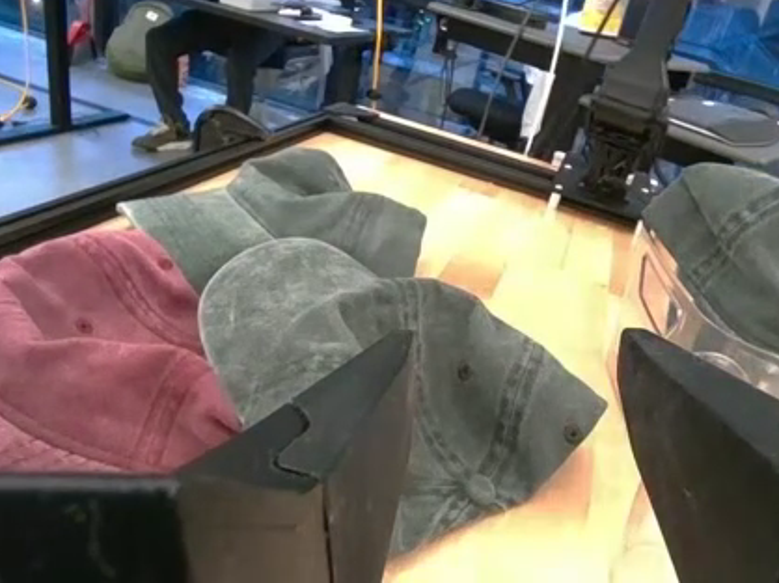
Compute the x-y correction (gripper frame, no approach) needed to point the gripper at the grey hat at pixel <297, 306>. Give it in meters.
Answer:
Left by 0.082 meters, down by 0.065 meters.
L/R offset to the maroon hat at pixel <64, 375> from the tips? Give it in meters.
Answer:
Left by 0.166 meters.
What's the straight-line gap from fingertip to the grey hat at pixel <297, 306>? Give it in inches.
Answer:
7.6 inches.
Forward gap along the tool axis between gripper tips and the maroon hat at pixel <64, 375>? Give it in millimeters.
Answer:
113 millimeters.
